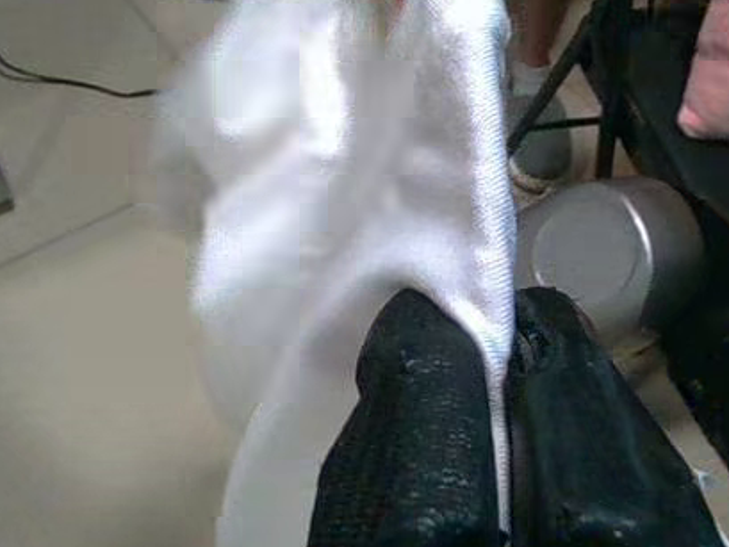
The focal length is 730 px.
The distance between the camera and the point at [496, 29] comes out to 8.6 cm.
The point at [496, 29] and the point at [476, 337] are 3.8 cm apart.
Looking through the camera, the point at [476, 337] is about 7.6 cm away.
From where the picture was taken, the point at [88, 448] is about 94.4 cm away.
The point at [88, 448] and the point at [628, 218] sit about 79.7 cm from each other.
